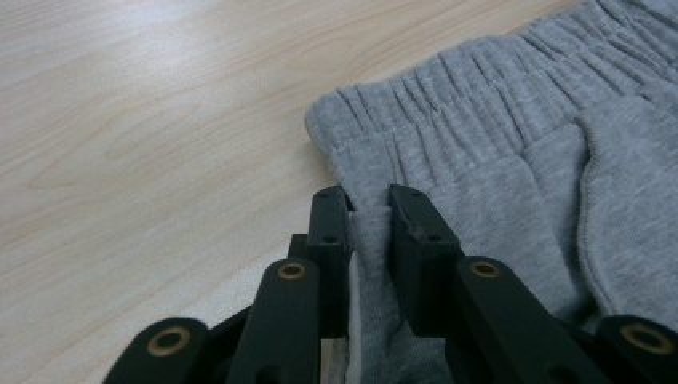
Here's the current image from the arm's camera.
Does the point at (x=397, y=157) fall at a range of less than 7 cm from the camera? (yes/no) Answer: no
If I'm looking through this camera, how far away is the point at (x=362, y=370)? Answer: roughly 8.3 cm
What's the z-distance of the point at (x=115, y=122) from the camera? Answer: roughly 13.5 cm
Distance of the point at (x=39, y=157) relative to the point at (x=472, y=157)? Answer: roughly 15.6 cm
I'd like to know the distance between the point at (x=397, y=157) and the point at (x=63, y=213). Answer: roughly 11.7 cm
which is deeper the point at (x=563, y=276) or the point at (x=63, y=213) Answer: the point at (x=63, y=213)
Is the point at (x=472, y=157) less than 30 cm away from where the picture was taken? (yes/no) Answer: yes
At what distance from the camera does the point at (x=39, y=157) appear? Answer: roughly 12.9 cm
